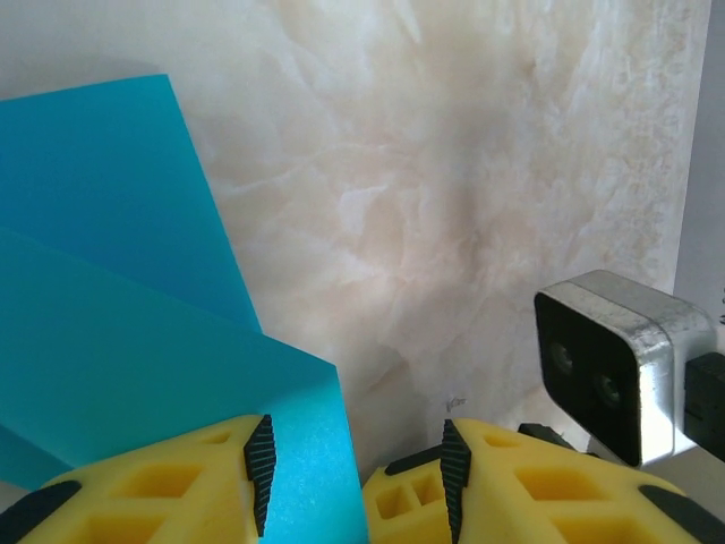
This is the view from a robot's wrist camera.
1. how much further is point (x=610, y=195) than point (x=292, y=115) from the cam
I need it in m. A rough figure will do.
Taking point (x=292, y=115) as the reference, point (x=610, y=195) is farther away by 0.19 metres.
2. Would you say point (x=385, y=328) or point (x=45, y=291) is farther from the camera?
Seen from the camera, of point (x=385, y=328) and point (x=45, y=291) the further one is point (x=385, y=328).
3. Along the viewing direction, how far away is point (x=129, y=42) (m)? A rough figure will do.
Along the camera's viewing axis, point (x=129, y=42) is 0.09 metres out.
